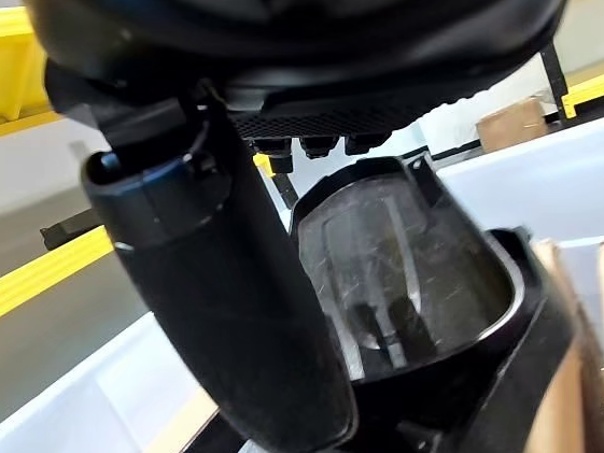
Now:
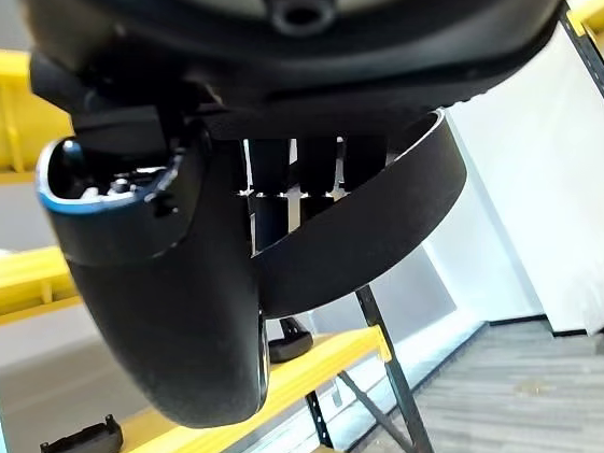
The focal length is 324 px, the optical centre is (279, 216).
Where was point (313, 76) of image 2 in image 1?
on the gripper
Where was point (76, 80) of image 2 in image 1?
on the gripper
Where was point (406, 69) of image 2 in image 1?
on the gripper
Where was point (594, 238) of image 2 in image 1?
hidden
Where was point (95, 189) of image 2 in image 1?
moved
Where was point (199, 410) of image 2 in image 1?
on the gripper
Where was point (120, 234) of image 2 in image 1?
on the gripper
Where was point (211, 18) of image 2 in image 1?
on the gripper
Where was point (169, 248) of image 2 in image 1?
on the gripper
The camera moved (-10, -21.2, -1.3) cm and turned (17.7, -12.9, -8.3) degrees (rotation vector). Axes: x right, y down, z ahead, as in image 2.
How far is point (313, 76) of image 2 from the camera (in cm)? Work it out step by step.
Match in image 1: it moves with the camera, so can't triangulate
Depth by eye: about 5.2 cm
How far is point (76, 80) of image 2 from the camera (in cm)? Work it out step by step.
Match in image 1: it moves with the camera, so can't triangulate
Depth by eye: about 5.6 cm
